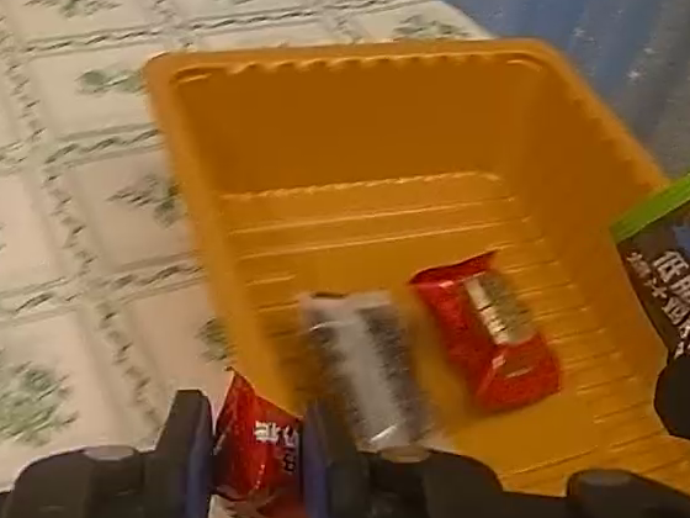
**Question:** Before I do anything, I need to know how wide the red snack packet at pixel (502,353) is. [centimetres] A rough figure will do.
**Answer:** 4 cm

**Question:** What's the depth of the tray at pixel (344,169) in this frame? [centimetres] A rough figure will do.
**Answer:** 45 cm

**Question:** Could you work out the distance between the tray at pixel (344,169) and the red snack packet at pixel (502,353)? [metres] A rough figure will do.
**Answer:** 0.14 m

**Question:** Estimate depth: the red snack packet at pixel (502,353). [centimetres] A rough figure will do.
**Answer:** 35 cm

